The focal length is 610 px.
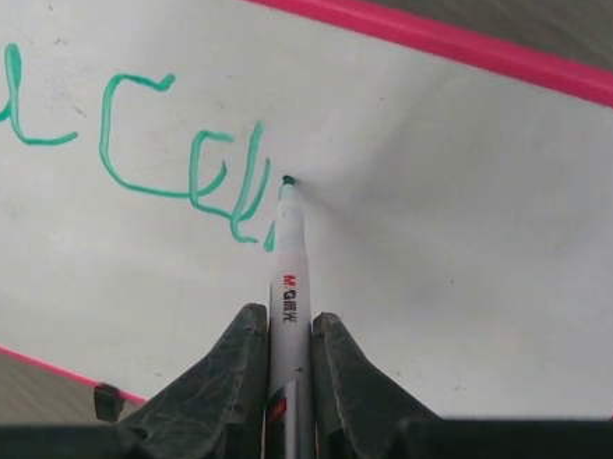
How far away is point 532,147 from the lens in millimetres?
148

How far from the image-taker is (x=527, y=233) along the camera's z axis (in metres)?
0.169

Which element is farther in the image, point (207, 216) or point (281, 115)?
point (207, 216)

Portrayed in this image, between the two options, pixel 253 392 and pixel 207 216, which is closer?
pixel 253 392

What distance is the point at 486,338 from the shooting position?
212mm

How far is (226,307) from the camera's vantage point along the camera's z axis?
253mm

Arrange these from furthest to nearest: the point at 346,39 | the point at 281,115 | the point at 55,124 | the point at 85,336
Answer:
the point at 85,336 > the point at 55,124 > the point at 281,115 > the point at 346,39

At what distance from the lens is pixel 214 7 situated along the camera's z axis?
0.149 m

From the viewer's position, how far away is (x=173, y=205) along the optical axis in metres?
0.211

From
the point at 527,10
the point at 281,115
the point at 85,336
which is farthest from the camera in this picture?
the point at 527,10

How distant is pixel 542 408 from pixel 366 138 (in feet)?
0.441

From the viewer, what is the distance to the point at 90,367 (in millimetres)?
341

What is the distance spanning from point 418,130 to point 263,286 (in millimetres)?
101

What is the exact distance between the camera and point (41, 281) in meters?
0.288

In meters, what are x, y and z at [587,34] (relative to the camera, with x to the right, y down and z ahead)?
(0.160, -0.112, 0.348)

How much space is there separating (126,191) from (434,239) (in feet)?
0.355

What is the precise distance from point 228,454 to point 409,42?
4.13 inches

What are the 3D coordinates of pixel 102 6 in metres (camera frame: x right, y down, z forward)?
(-0.054, -0.059, 0.160)

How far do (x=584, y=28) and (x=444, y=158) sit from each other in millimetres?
245

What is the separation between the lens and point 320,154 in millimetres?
172

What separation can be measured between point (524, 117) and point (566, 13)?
248 millimetres

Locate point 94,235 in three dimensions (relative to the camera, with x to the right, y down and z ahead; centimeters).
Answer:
(-8.5, 0.2, 24.2)

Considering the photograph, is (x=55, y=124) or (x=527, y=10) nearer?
(x=55, y=124)
